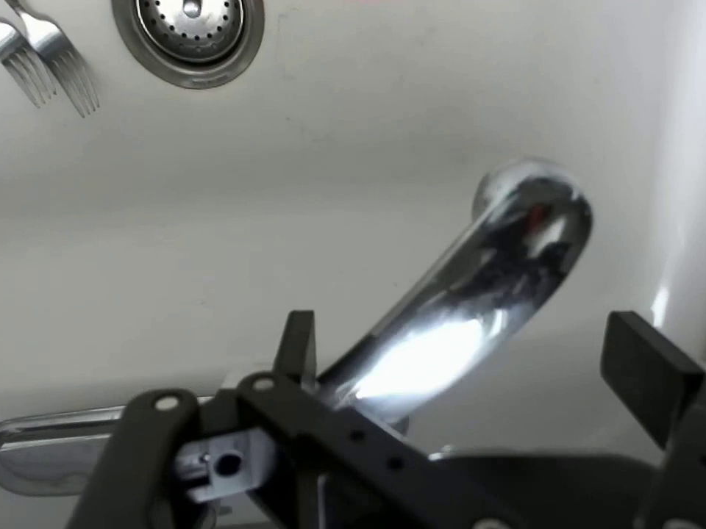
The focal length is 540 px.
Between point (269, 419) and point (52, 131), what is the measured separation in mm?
433

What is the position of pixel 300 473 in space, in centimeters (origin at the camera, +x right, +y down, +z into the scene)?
(-0.9, 3.7, 9.6)

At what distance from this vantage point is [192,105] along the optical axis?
448 mm

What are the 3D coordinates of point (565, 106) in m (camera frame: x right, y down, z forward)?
(0.180, -0.134, 0.455)

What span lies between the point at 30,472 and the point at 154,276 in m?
0.18

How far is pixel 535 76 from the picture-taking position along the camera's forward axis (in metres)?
0.45

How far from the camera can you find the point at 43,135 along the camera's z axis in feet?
1.46

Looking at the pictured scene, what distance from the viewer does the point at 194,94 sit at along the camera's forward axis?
0.45 metres

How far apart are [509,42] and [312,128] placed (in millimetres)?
174

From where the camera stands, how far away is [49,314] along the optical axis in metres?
0.43

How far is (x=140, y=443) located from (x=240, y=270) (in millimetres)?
405

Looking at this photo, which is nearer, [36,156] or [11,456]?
[11,456]

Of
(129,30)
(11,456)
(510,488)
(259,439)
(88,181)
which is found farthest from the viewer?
(88,181)

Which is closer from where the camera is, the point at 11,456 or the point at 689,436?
the point at 689,436

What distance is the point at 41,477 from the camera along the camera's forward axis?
0.34 metres

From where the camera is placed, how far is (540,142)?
0.47 metres

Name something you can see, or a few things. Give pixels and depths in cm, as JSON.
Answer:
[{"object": "drain strainer", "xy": [190, 30], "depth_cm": 42.9}]

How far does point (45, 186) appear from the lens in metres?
0.46
